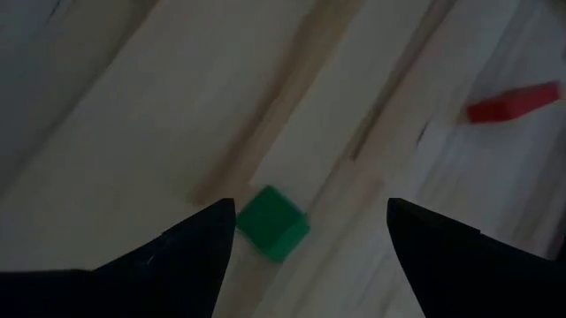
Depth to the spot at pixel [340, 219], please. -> Looks like 19.1 cm.
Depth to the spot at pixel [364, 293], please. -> Looks like 20.0 cm.
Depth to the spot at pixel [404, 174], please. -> Looks like 20.8 cm.
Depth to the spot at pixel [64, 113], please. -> Looks like 13.9 cm.
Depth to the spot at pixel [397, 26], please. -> Looks like 20.3 cm.
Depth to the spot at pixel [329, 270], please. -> Looks like 19.0 cm.
